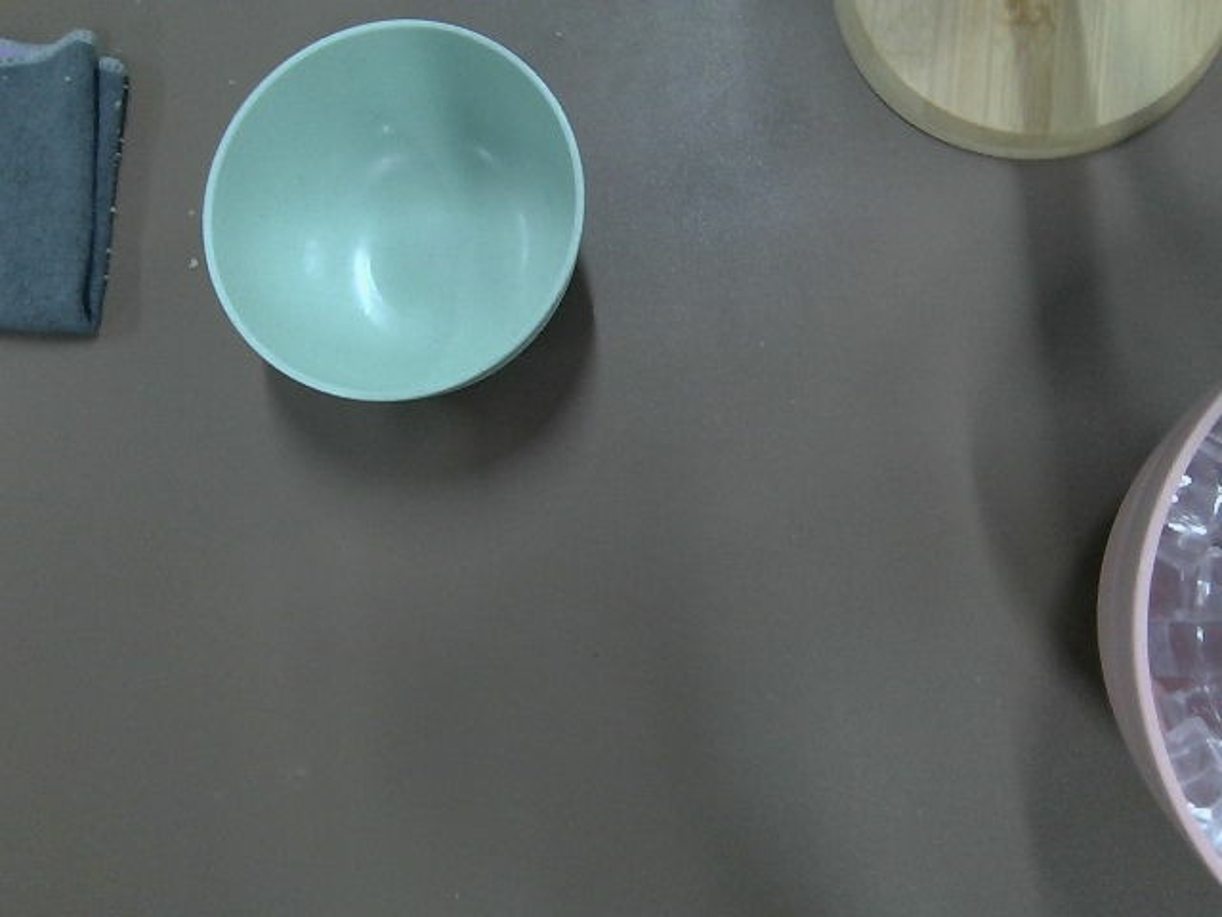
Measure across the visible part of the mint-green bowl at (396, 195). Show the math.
Actual size ≈ 13.4 cm
Edge pixels: (205, 211), (583, 211)
Size in pixels = 583 - 205 = 378 px
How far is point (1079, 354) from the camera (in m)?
0.328
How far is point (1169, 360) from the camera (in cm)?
32.4
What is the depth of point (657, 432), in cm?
34.1
